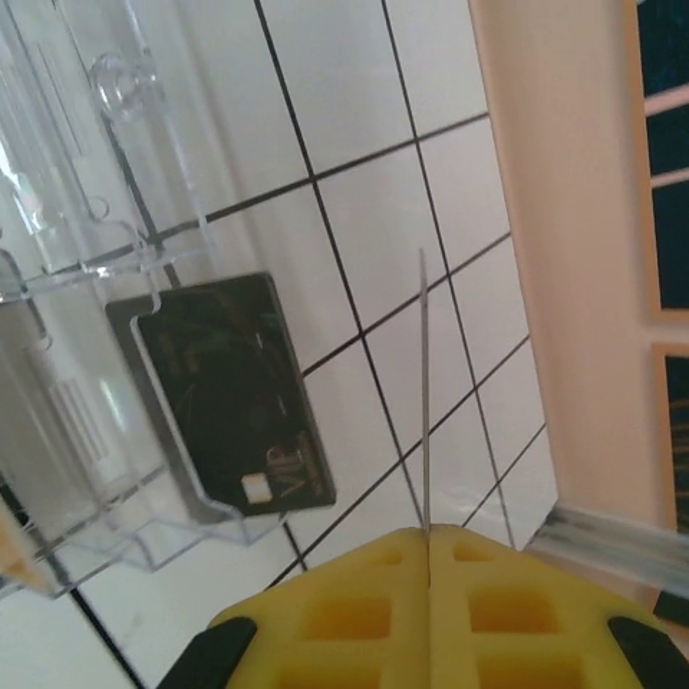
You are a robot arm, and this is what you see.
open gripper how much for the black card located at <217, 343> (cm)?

5.0cm or so.

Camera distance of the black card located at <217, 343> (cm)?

Roughly 17.6cm.

